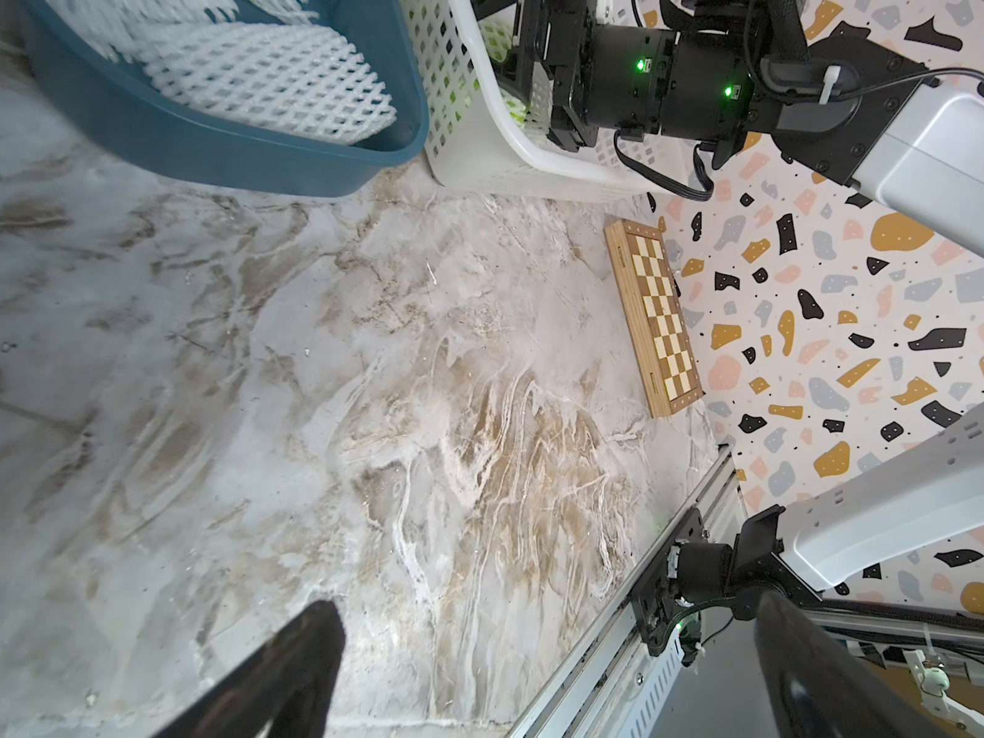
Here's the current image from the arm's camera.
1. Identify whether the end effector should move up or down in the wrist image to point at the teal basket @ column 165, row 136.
Up, in the camera frame.
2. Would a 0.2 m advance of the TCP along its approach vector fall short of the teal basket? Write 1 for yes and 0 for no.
0
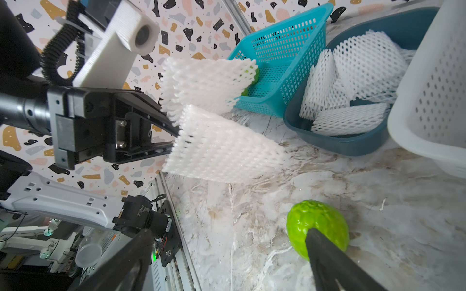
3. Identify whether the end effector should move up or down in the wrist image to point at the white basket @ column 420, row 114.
Up, in the camera frame.
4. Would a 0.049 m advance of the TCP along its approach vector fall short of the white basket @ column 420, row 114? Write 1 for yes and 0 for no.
1
